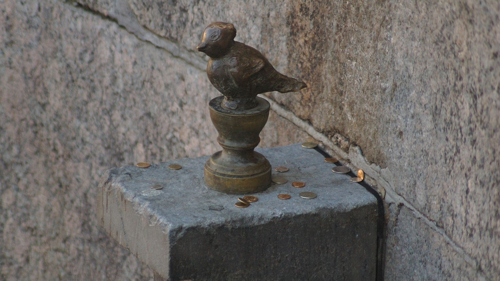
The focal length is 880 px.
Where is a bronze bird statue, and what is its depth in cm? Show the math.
Position in the image: (240, 68)
Edge pixels: (202, 37), (290, 91)
Span in the image = sqrt((290 - 202)^2 + (91 - 37)^2) = 103 px
Physical span ≈ 12.7 cm
Depth = focal length * physical span / span in the image = 880 * 12.7 / 103 = 108.5 cm
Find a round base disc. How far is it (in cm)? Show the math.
Position in the image: (237, 182)
Edge pixels: (205, 181), (270, 183)
Span in the image = sqrt((270 - 205)^2 + (183 - 181)^2) = 65 px
Physical span ≈ 8.5 cm
Depth = focal length * physical span / span in the image = 880 * 8.5 / 65 = 115.1 cm
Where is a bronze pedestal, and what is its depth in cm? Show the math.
Position in the image: (238, 149)
Edge pixels: (237, 193), (238, 110)
Span in the image = sqrt((238 - 237)^2 + (193 - 110)^2) = 83 px
Physical span ≈ 10.7 cm
Depth = focal length * physical span / span in the image = 880 * 10.7 / 83 = 113.4 cm
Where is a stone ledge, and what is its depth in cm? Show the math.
Position in the image: (245, 232)
Edge pixels: (97, 212), (375, 230)
Span in the image = sqrt((375 - 97)^2 + (230 - 212)^2) = 279 px
Physical span ≈ 35.2 cm
Depth = focal length * physical span / span in the image = 880 * 35.2 / 279 = 111.0 cm
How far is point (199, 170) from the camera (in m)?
1.210
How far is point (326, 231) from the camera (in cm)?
112.0
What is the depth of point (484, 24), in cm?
93.4
